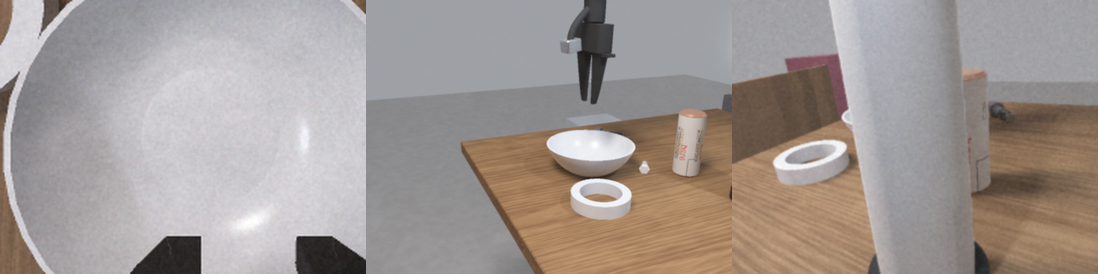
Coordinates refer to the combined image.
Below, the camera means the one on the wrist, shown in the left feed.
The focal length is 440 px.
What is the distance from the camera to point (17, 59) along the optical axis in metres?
0.23

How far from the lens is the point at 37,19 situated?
22.2 centimetres

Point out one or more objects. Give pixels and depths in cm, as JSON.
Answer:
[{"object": "bowl", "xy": [210, 135], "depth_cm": 25.2}]

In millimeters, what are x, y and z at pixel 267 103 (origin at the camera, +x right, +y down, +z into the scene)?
(47, -19, 246)

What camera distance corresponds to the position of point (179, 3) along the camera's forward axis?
0.21 metres

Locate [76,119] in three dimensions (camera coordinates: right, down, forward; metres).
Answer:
(-0.055, -0.010, 0.232)

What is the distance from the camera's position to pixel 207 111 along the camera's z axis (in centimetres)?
24.9

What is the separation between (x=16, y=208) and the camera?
8.20 inches

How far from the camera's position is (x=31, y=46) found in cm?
22.5

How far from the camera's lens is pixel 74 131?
234 millimetres

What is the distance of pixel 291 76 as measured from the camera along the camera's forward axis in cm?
23.6
